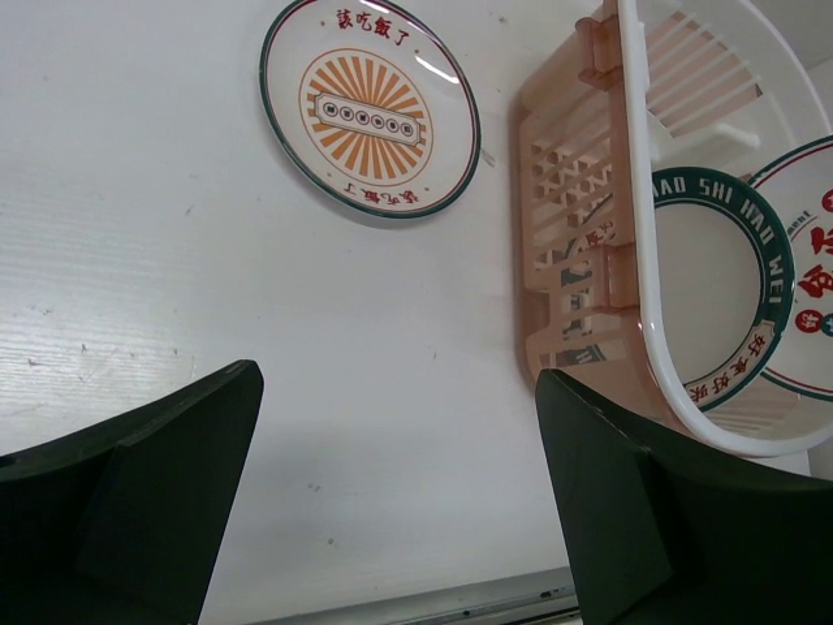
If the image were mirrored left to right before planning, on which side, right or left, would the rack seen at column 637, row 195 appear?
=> Left.
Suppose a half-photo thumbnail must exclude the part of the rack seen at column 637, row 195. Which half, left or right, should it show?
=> Left.
